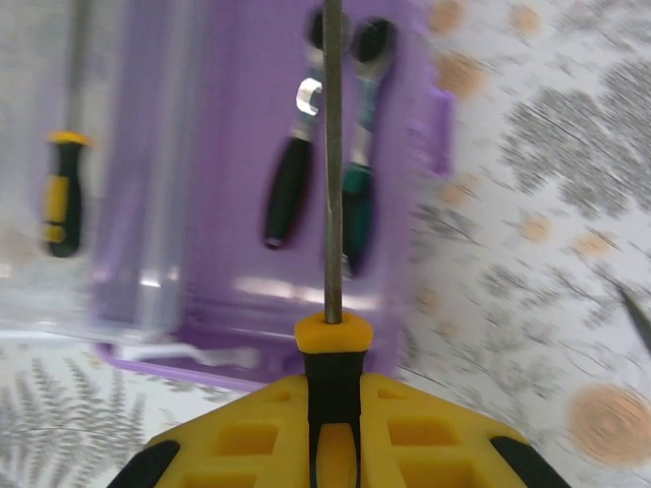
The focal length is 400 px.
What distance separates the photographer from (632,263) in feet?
0.651

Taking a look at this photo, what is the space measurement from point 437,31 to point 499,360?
0.191 metres

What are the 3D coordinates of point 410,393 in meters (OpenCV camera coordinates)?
(0.016, 0.030, 0.079)

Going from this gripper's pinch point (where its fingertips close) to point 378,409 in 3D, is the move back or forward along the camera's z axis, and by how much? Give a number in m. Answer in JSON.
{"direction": "back", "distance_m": 0.021}

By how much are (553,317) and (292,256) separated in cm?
14.9

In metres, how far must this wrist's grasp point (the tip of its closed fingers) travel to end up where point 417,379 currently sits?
0.143

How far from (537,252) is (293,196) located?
137 millimetres

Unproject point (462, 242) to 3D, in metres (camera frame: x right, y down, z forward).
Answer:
(0.074, -0.001, 0.221)

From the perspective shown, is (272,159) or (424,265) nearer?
(424,265)

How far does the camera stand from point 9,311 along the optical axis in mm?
303

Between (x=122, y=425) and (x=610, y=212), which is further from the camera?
(x=122, y=425)

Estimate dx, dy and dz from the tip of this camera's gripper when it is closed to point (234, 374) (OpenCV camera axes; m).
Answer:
(-0.043, 0.023, 0.083)

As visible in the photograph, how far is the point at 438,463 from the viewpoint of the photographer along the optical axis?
0.190 ft

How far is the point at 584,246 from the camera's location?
0.205 meters

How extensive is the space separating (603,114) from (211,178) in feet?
0.760

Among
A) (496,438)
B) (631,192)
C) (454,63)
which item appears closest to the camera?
(496,438)

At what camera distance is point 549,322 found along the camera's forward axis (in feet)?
0.677

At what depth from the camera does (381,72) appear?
0.225m

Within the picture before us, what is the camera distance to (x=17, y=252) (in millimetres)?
305

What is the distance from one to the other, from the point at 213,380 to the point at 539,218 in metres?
0.184

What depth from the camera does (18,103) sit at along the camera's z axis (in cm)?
31.6

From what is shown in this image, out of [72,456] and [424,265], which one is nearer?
[424,265]

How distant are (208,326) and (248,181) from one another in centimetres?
9.8

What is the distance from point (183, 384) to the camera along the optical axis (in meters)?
0.260

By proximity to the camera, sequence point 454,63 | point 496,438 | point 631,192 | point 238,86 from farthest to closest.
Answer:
point 238,86 → point 454,63 → point 631,192 → point 496,438

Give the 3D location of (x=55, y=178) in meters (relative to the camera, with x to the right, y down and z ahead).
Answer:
(-0.132, -0.032, 0.190)

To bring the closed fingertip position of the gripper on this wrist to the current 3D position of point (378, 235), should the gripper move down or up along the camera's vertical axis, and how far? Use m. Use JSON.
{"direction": "up", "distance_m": 0.040}
